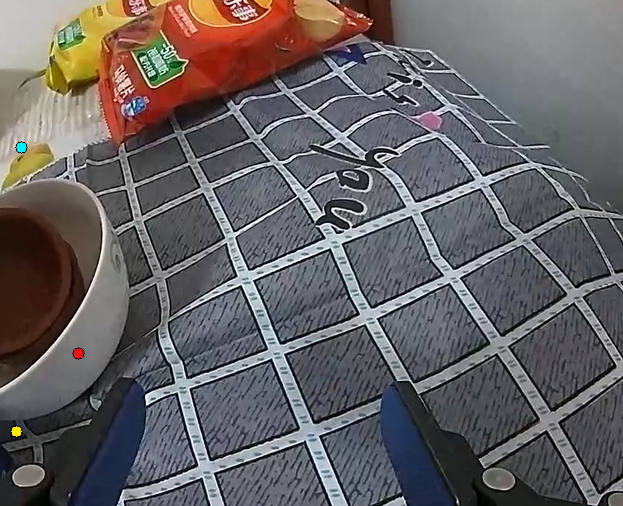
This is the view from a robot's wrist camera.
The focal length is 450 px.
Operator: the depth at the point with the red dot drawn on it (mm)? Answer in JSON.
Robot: {"result_mm": 152}
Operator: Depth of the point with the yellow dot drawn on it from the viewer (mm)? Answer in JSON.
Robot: {"result_mm": 172}
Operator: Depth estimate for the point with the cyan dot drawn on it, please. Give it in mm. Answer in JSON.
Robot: {"result_mm": 335}
